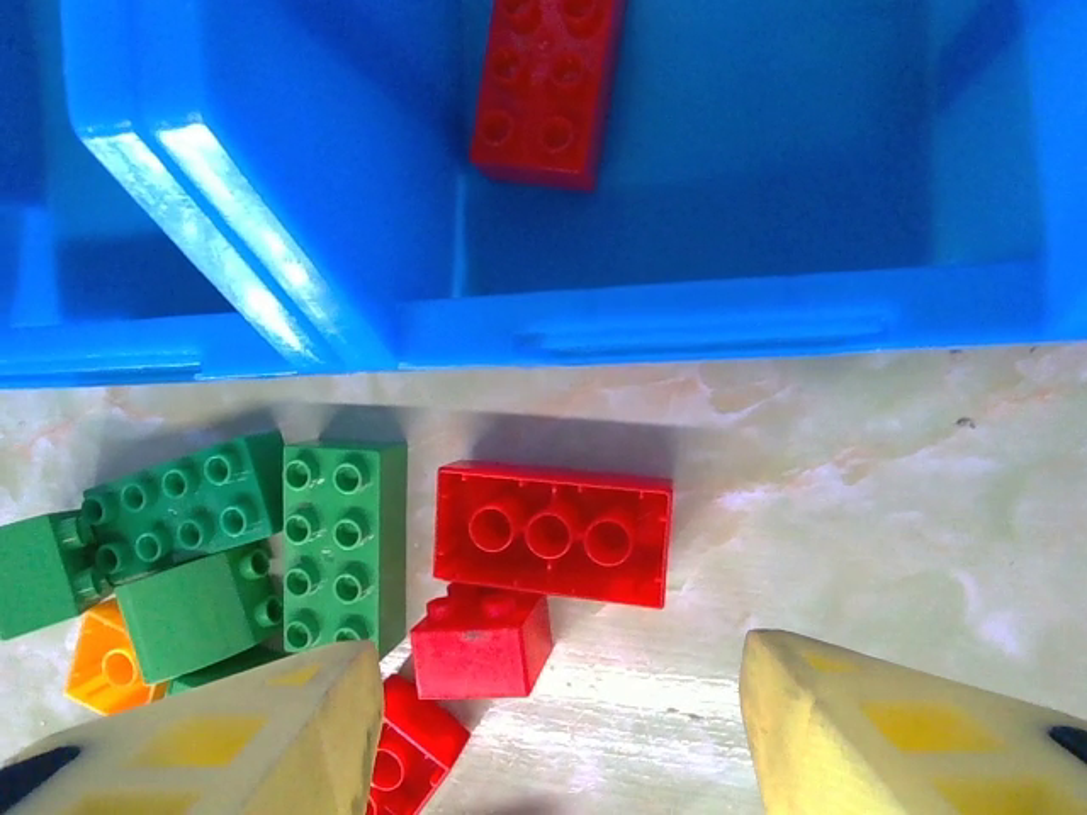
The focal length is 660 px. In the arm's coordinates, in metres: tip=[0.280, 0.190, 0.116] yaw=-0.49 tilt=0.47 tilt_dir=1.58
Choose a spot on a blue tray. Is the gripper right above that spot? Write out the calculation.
Blue tray: pixel (836, 174)
Where the gripper would land: (633, 537)
Gap right in the image: about 0.054 m
Gap up in the image: about 0.094 m
Image right, in the arm's axes = (cos(yaw), sin(yaw)) = (cos(-0.49), sin(-0.49)) = (0.882, -0.471)
Image up, in the arm's axes = (-sin(yaw), cos(yaw)) = (0.471, 0.882)
Move = gap right * image right + gap up * image up = 0.054 * (0.882, -0.471) + 0.094 * (0.471, 0.882) = (0.092, 0.057) m
Target = tip + move = (0.280, 0.190) + (0.092, 0.057) = (0.372, 0.247) m
Length of the move = sqrt(0.092^2 + 0.057^2) = 0.108 m
Lined up (within 0.02 m)? 0.108 >= 0.02, so no
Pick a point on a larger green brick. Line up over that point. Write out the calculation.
Larger green brick: pixel (209, 501)
Where the gripper would land: (633, 537)
Gap right in the image: about -0.129 m
Gap up in the image: about 0.007 m
Image right, in the arm's axes = (cos(yaw), sin(yaw)) = (cos(-0.49), sin(-0.49)) = (0.882, -0.471)
Image up, in the arm's axes = (-sin(yaw), cos(yaw)) = (0.471, 0.882)
Move = gap right * image right + gap up * image up = -0.129 * (0.882, -0.471) + 0.007 * (0.471, 0.882) = (-0.110, 0.067) m
Target = tip + move = (0.280, 0.190) + (-0.110, 0.067) = (0.170, 0.257) m
Length of the move = sqrt((-0.110)^2 + 0.067^2) = 0.129 m
Lined up before moving (within 0.02 m)? 0.129 >= 0.02, so no
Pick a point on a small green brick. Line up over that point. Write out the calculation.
Small green brick: pixel (345, 513)
Where the gripper would land: (633, 537)
Gap right in the image: about -0.083 m
Gap up in the image: about 0.005 m
Image right, in the arm's axes = (cos(yaw), sin(yaw)) = (cos(-0.49), sin(-0.49)) = (0.882, -0.471)
Image up, in the arm's axes = (-sin(yaw), cos(yaw)) = (0.471, 0.882)
Move = gap right * image right + gap up * image up = -0.083 * (0.882, -0.471) + 0.005 * (0.471, 0.882) = (-0.071, 0.044) m
Target = tip + move = (0.280, 0.190) + (-0.071, 0.044) = (0.209, 0.234) m
Length of the move = sqrt((-0.071)^2 + 0.044^2) = 0.084 m
Lined up before moving (within 0.02 m)? 0.084 >= 0.02, so no
